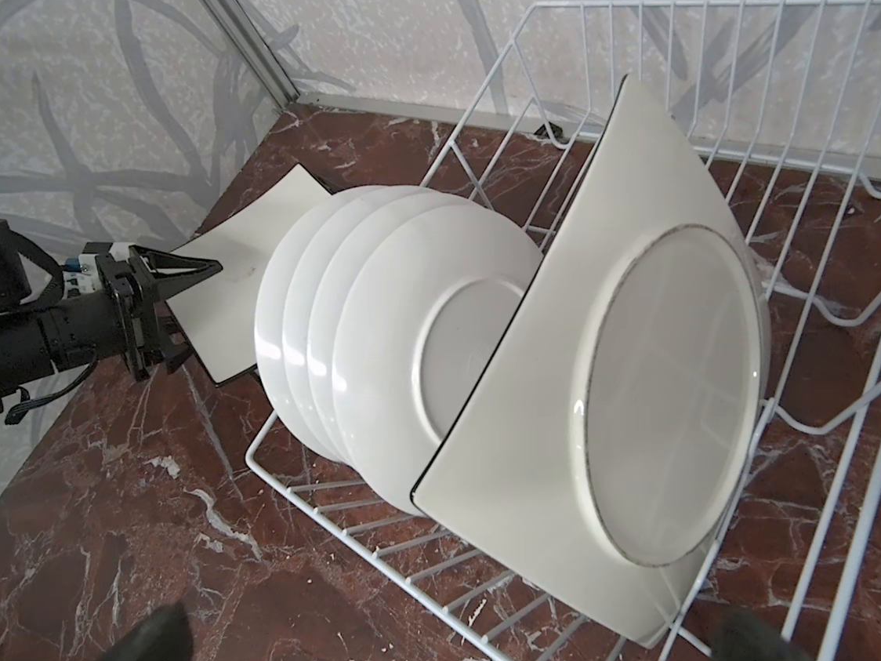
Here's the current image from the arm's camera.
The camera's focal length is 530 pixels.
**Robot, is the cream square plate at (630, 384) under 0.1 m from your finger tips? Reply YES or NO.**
NO

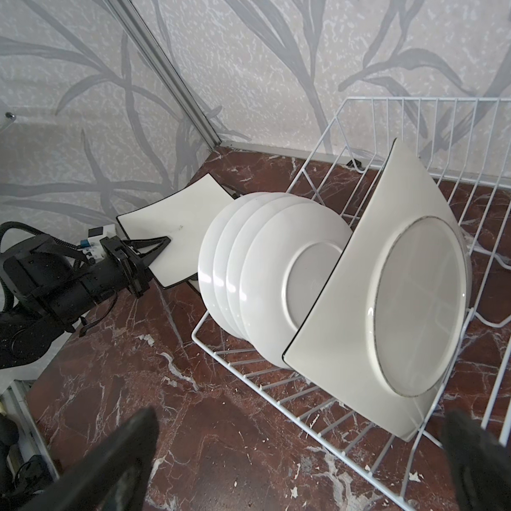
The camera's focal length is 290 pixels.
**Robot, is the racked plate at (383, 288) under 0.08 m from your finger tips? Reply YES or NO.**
NO

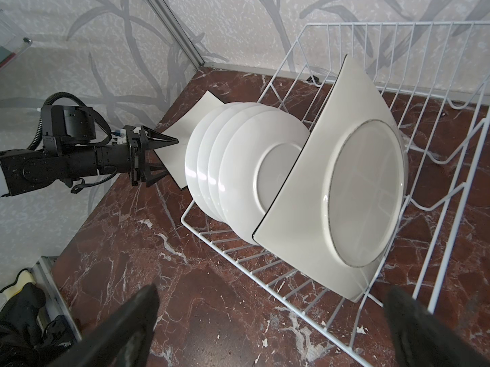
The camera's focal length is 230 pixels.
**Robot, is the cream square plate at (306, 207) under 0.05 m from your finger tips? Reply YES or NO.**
NO

